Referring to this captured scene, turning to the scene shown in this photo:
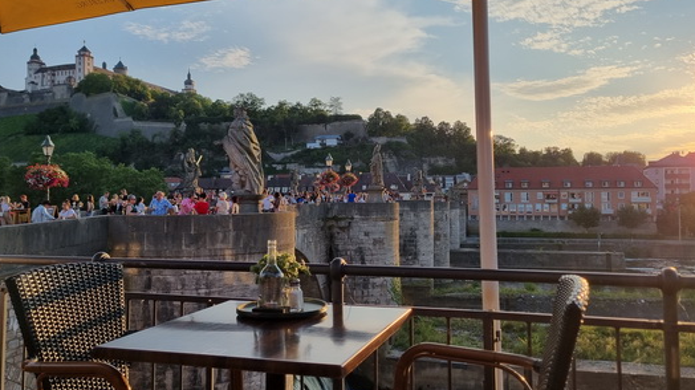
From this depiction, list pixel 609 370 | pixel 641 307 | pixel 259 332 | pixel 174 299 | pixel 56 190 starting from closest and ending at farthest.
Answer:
pixel 259 332
pixel 174 299
pixel 609 370
pixel 641 307
pixel 56 190

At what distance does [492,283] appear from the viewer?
381cm

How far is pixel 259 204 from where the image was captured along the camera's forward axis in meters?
12.6

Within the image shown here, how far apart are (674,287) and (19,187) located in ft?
198

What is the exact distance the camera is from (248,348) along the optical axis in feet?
7.60

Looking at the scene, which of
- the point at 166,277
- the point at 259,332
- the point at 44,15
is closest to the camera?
the point at 259,332

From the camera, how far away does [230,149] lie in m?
12.2

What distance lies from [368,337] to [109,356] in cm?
104

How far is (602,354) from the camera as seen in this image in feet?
78.8

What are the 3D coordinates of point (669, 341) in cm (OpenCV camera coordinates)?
(148, 68, 276)

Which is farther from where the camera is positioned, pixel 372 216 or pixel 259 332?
pixel 372 216

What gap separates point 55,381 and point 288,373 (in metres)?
1.13

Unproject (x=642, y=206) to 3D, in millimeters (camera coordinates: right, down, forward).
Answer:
(36327, 1378, 73330)

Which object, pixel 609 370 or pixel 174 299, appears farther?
pixel 609 370

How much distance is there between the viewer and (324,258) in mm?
22536

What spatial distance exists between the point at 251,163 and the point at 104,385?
32.0ft

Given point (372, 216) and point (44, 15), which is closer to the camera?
point (44, 15)

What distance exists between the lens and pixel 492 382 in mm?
3510

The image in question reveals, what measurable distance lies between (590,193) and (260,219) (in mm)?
72013

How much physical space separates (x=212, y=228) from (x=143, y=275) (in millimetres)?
1432

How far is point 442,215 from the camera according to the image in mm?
38876

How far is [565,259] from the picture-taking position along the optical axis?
42700 millimetres

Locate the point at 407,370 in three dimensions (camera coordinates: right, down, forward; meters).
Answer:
(0.28, 0.82, 2.76)
